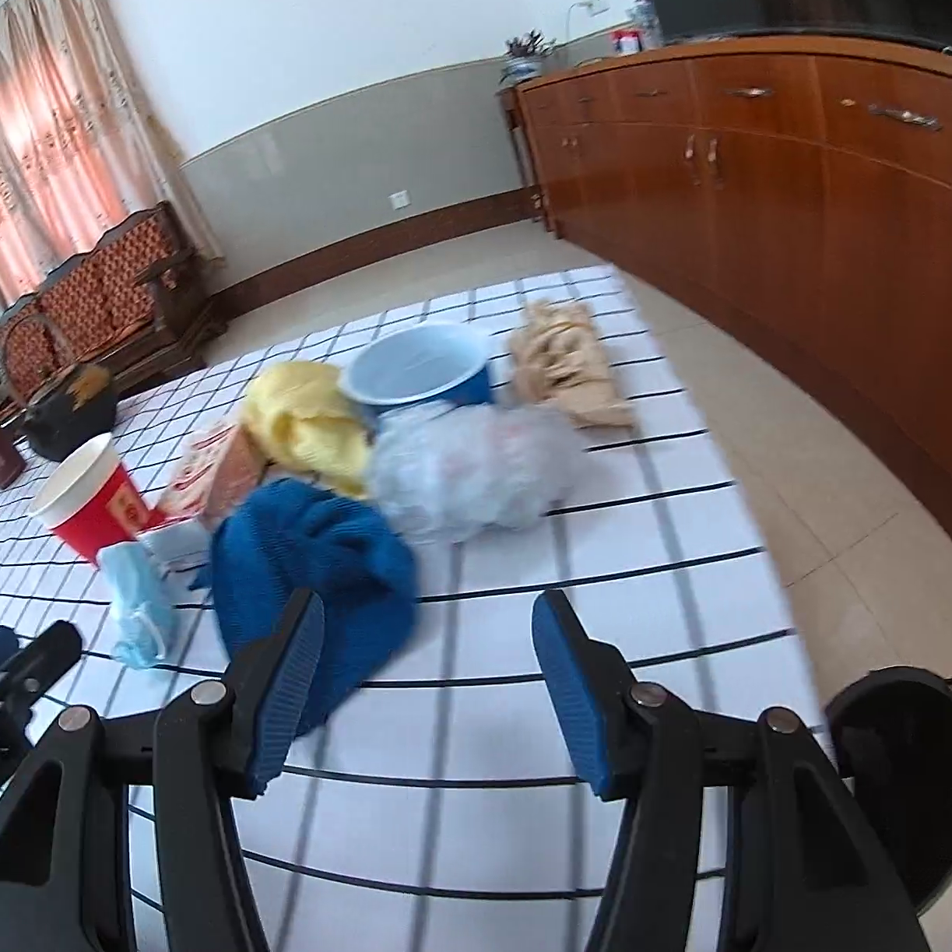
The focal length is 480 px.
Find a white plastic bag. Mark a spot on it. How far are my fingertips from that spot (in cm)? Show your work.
Where the fingertips would meet: pixel (426, 609), depth: about 12.9 cm
White plastic bag: pixel (448, 472), depth: about 18.0 cm
Ahead = object depth - fingertip depth = 18.0 - 12.9 = 5.1 cm
Right of the fingertips: about 0.9 cm
Down from the fingertips: about -3.9 cm
Distance = sqrt(ahead^2 + right^2 + down^2) = sqrt(5.1^2 + 0.9^2 + (-3.9)^2) = 6.5 cm
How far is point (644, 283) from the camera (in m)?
1.365
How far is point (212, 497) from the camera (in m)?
0.248
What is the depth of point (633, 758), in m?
0.062
